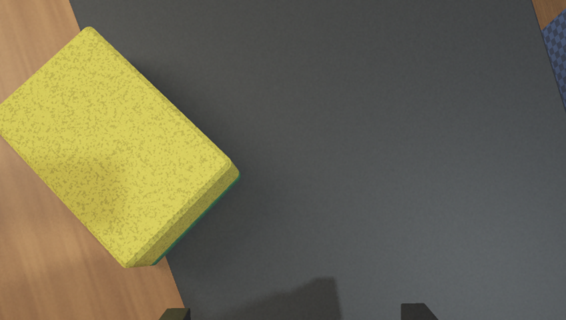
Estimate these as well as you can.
What is the true 3D distance from the spot at pixel (313,191) to the sponge @ (115,150)? Tell me briefly.
=> My estimate is 8.9 centimetres.
What's the camera's distance to the sponge @ (115,150)? Tell me briefly.
=> 17.9 centimetres.
From the spot at pixel (258,140), how far is the spot at pixel (249,293)? Tell me briefly.
=> About 7.2 centimetres.
